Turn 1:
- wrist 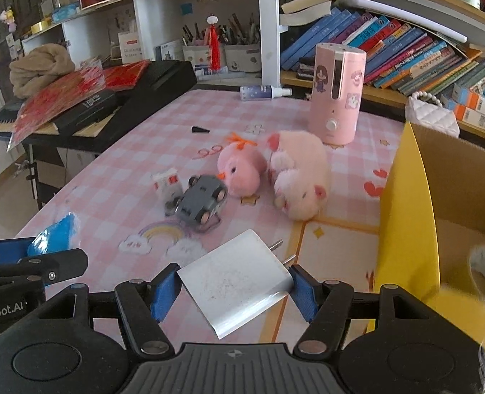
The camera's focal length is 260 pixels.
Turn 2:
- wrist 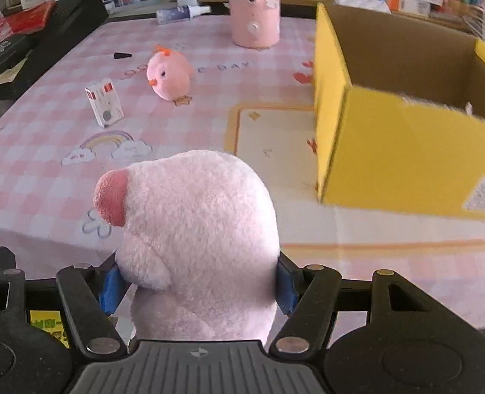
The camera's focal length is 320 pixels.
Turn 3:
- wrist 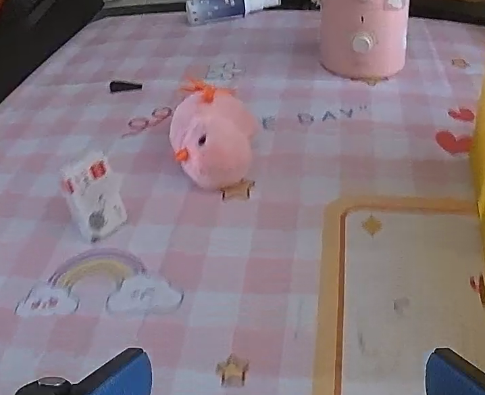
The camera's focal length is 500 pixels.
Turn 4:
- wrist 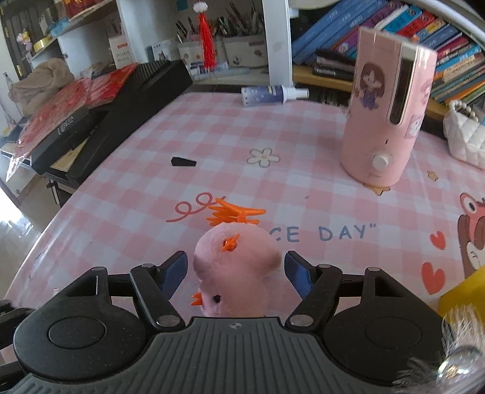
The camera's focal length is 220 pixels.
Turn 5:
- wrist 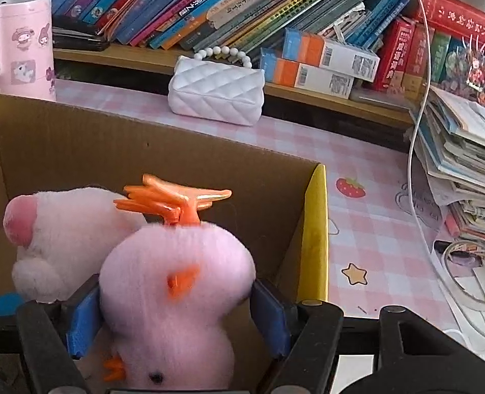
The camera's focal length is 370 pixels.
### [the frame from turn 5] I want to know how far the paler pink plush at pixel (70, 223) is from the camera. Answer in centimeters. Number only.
14.5

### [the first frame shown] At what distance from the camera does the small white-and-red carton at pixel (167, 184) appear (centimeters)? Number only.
29.2

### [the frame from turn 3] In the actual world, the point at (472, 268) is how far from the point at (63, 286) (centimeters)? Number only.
24.8

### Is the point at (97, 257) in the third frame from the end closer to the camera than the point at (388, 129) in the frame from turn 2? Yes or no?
no

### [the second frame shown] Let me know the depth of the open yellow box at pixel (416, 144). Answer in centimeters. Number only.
21.3

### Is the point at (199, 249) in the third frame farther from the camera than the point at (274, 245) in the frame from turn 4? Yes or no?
yes

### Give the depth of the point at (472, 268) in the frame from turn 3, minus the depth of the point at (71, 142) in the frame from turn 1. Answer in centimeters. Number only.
-23.5

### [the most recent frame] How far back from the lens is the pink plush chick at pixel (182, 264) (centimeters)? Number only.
11.3

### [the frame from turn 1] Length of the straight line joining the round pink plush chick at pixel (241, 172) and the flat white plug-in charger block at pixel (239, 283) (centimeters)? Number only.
20.7

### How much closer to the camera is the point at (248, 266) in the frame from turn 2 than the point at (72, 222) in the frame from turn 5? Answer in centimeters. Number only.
4.1

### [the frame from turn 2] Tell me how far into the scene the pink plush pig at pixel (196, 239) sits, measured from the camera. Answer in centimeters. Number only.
10.1

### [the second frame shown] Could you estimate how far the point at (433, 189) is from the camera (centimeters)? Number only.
24.4

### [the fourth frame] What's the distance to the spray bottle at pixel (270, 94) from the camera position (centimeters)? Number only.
34.6

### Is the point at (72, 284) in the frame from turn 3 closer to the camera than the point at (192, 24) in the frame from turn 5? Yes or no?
yes

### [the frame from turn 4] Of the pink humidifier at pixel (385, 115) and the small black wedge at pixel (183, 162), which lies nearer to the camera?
pink humidifier

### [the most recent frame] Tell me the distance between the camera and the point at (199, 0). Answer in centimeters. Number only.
53.6

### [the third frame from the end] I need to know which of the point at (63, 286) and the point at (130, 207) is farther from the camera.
point at (130, 207)

